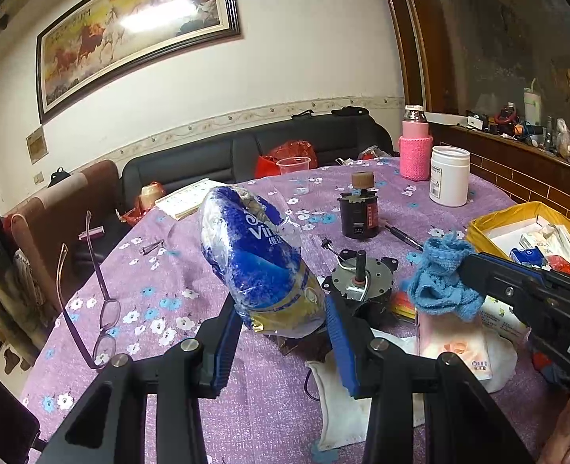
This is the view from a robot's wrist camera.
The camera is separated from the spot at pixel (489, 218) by 272 mm.
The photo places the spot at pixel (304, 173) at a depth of 674 mm.
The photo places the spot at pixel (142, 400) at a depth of 59 mm.
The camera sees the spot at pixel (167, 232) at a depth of 472 mm.
